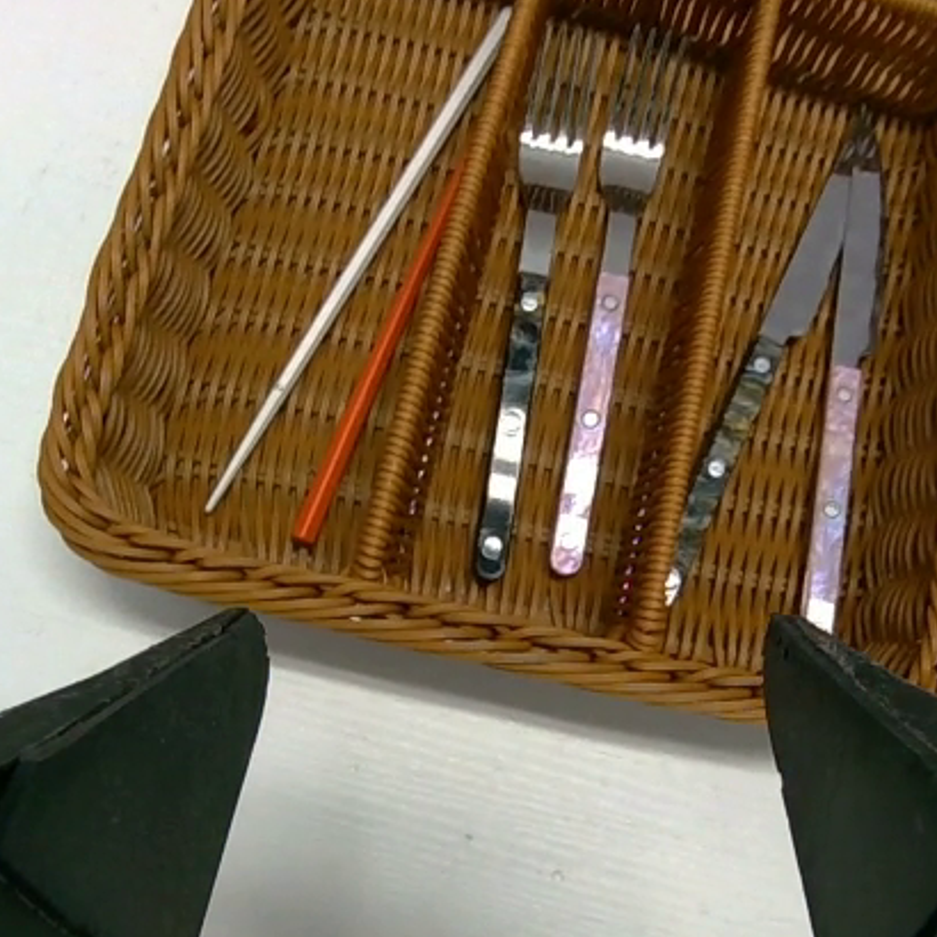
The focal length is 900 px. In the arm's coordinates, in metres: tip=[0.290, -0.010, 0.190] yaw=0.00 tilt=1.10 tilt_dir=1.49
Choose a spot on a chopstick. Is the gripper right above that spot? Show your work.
Chopstick: at (343, 442)
Where the gripper would land: (451, 681)
Offset right in the picture ≈ -0.041 m
Offset up in the picture ≈ 0.083 m
Picture right, in the arm's axes = (cos(yaw), sin(yaw)) = (cos(0.00), sin(0.00)) = (1.000, 0.000)
Picture up, in the arm's axes = (-sin(yaw), cos(yaw)) = (0.000, 1.000)
Move = offset right · picture right + offset up · picture up = -0.041 · (1.000, 0.000) + 0.083 · (0.000, 1.000) = (-0.041, 0.083) m
Target = tip + move = (0.290, -0.010) + (-0.041, 0.083) = (0.249, 0.073) m
Length of the move = √((-0.041)² + 0.083²) = 0.093 m
Lined up (within 0.02 m)? 0.093 ≥ 0.02, so no
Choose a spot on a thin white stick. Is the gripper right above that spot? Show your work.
Thin white stick: at (446, 113)
Where the gripper would land: (451, 681)
Offset right in the picture ≈ -0.008 m
Offset up in the picture ≈ 0.216 m
Picture right, in the arm's axes = (cos(yaw), sin(yaw)) = (cos(0.00), sin(0.00)) = (1.000, 0.000)
Picture up, in the arm's axes = (-sin(yaw), cos(yaw)) = (0.000, 1.000)
Move = offset right · picture right + offset up · picture up = -0.008 · (1.000, 0.000) + 0.216 · (0.000, 1.000) = (-0.008, 0.216) m
Target = tip + move = (0.290, -0.010) + (-0.008, 0.216) = (0.282, 0.206) m
Length of the move = √((-0.008)² + 0.216²) = 0.216 m
Lined up (within 0.02 m)? 0.216 ≥ 0.02, so no
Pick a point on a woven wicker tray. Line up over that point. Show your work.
Woven wicker tray: at (309, 83)
Where the gripper would land: (451, 681)
Offset right in the picture ≈ -0.062 m
Offset up in the picture ≈ 0.229 m
Picture right, in the arm's axes = (cos(yaw), sin(yaw)) = (cos(0.00), sin(0.00)) = (1.000, 0.000)
Picture up, in the arm's axes = (-sin(yaw), cos(yaw)) = (0.000, 1.000)
Move = offset right · picture right + offset up · picture up = -0.062 · (1.000, 0.000) + 0.229 · (0.000, 1.000) = (-0.062, 0.229) m
Target = tip + move = (0.290, -0.010) + (-0.062, 0.229) = (0.228, 0.219) m
Length of the move = √((-0.062)² + 0.229²) = 0.237 m
Lined up to begin with (within 0.02 m)? 0.237 ≥ 0.02, so no
